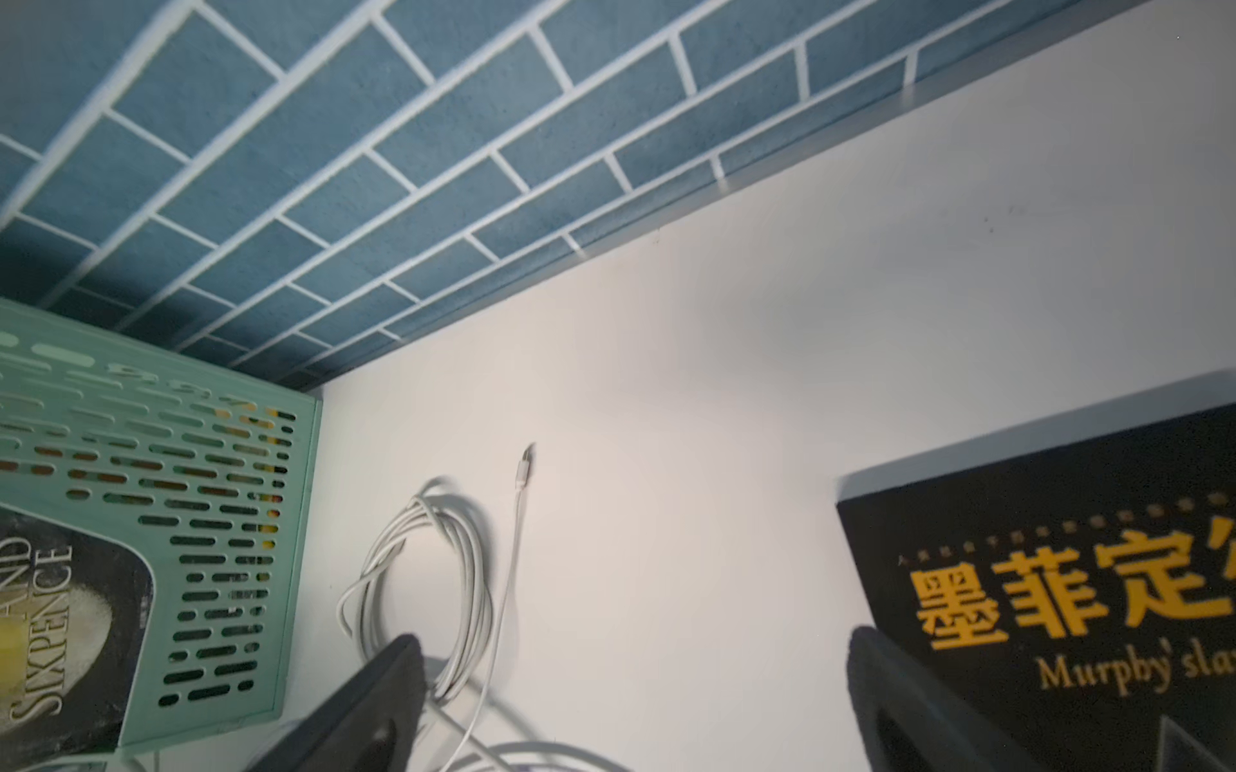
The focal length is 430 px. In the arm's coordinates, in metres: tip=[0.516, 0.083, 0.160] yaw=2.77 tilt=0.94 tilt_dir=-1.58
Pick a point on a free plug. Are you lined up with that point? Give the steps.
Free plug: pixel (524, 464)
Where the gripper would land if lowered vertically: (752, 615)
Offset right in the image ≈ -0.147 m
Offset up in the image ≈ 0.085 m
Image right, in the arm's axes = (cos(yaw), sin(yaw)) = (cos(2.77), sin(2.77)) = (-0.932, 0.363)
Image up, in the arm's axes = (-sin(yaw), cos(yaw)) = (-0.363, -0.932)
Move = offset right × image right + offset up × image up = -0.147 × (-0.932, 0.363) + 0.085 × (-0.363, -0.932) = (0.106, -0.133) m
Target = tip + move = (0.516, 0.083) + (0.106, -0.133) = (0.622, -0.050) m
Distance to move = √(0.106² + (-0.133)²) = 0.170 m
Lined up (within 0.02 m)? 0.170 ≥ 0.02, so no
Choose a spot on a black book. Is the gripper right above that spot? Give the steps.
Black book: pixel (1070, 601)
Where the gripper would land if lowered vertically: (752, 615)
Offset right in the image ≈ 0.121 m
Offset up in the image ≈ 0.009 m
Image right, in the arm's axes = (cos(yaw), sin(yaw)) = (cos(2.77), sin(2.77)) = (-0.932, 0.363)
Image up, in the arm's axes = (-sin(yaw), cos(yaw)) = (-0.363, -0.932)
Move = offset right × image right + offset up × image up = 0.121 × (-0.932, 0.363) + 0.009 × (-0.363, -0.932) = (-0.116, 0.036) m
Target = tip + move = (0.516, 0.083) + (-0.116, 0.036) = (0.400, 0.119) m
Distance to move = √((-0.116)² + 0.036²) = 0.121 m
Lined up (within 0.02 m)? 0.121 ≥ 0.02, so no
